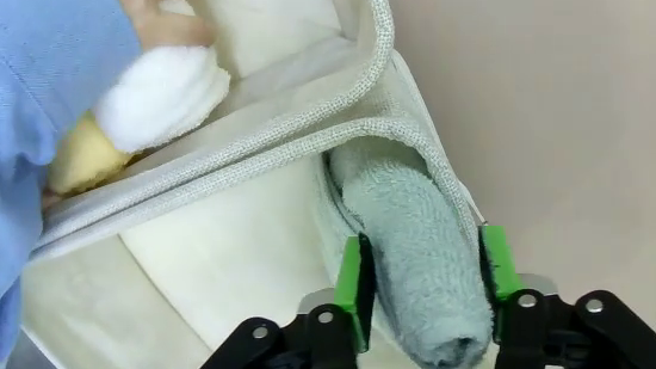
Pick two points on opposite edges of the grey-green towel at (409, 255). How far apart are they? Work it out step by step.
Physical size ≈ 2.8 cm
Edges: (376, 269), (461, 235)
Size in the image = √((461 − 376)² + (269 − 235)²) = 92 px
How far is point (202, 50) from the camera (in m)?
0.205
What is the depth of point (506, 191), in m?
0.322
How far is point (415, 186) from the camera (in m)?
0.146
